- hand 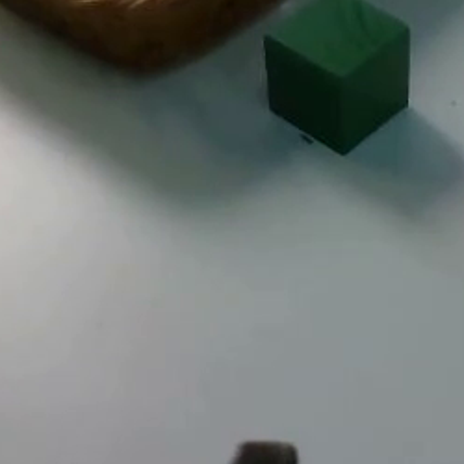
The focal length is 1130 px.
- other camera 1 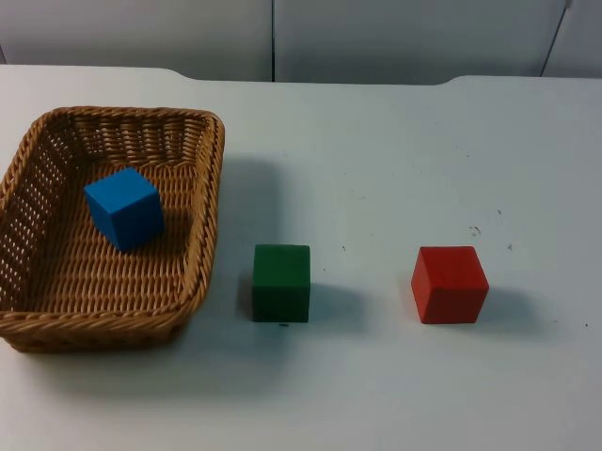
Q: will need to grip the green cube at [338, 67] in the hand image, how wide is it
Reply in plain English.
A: The real width of the green cube at [338, 67] in the hand image is roughly 8.0 cm.
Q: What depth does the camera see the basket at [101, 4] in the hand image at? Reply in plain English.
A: The basket at [101, 4] in the hand image sits 50.7 cm from the camera.
